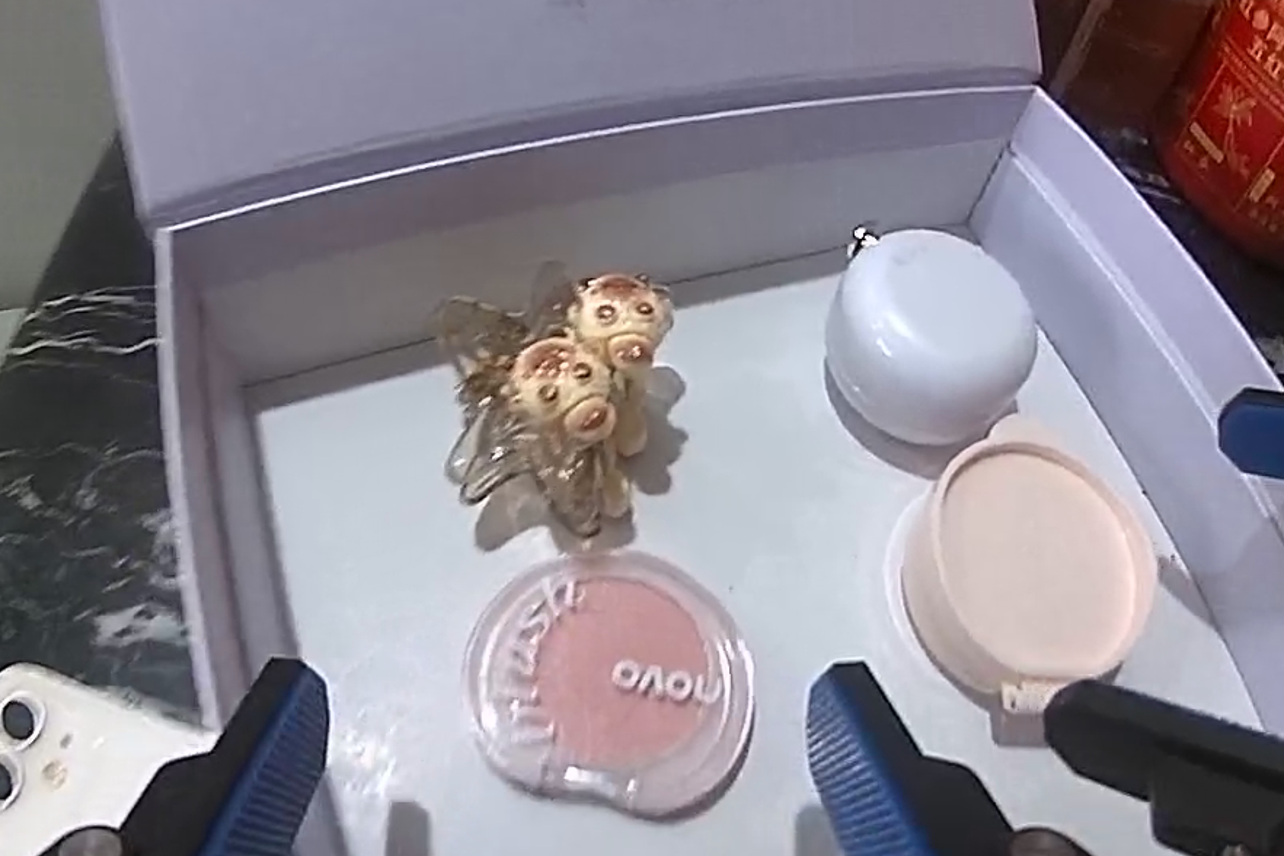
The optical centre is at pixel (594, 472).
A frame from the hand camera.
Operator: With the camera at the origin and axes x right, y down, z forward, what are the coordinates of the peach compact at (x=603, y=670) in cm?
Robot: (0.6, 4.5, 16.5)
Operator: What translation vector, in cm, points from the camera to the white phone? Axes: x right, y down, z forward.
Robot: (-10.3, 6.6, 15.1)
